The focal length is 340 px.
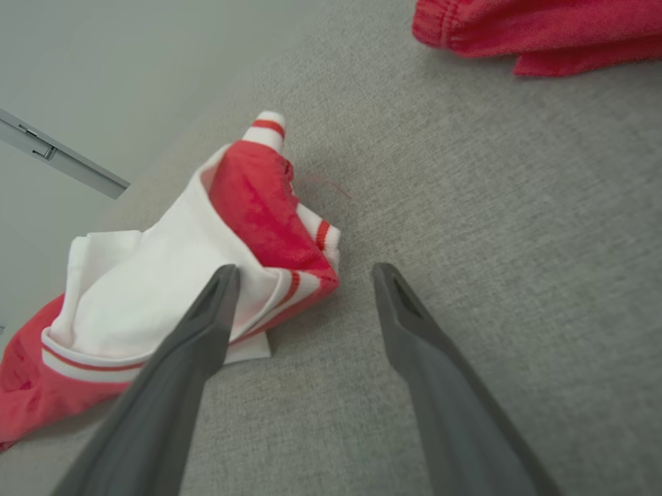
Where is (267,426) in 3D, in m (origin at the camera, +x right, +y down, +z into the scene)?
(-0.022, 0.063, 0.117)

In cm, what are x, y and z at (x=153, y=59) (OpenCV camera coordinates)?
(-30.0, -32.2, 54.0)

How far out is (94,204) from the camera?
751 millimetres

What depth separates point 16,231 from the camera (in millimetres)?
763

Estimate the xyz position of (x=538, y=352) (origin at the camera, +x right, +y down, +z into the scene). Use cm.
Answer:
(4.9, 2.5, 8.5)

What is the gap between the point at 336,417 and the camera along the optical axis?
10.6cm

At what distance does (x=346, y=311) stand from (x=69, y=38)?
2.191ft

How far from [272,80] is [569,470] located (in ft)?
0.807

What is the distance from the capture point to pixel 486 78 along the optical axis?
124 millimetres

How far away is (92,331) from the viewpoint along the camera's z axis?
0.138m

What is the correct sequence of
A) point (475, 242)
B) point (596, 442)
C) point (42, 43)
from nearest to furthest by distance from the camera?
1. point (596, 442)
2. point (475, 242)
3. point (42, 43)

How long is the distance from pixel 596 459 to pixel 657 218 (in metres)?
0.054

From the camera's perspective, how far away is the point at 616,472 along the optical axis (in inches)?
2.79

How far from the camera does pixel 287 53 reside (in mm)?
244

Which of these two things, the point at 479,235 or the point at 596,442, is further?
the point at 479,235

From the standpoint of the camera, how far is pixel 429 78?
14.2cm

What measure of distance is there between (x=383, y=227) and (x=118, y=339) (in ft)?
0.377

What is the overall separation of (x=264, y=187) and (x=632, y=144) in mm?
102

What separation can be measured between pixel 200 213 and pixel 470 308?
9.2 centimetres

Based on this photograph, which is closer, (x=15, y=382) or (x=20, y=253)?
(x=15, y=382)

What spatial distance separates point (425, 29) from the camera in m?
0.126

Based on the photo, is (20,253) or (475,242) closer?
(475,242)

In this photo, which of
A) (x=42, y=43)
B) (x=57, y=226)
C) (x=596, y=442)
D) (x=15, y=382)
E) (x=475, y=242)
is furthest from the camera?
(x=57, y=226)
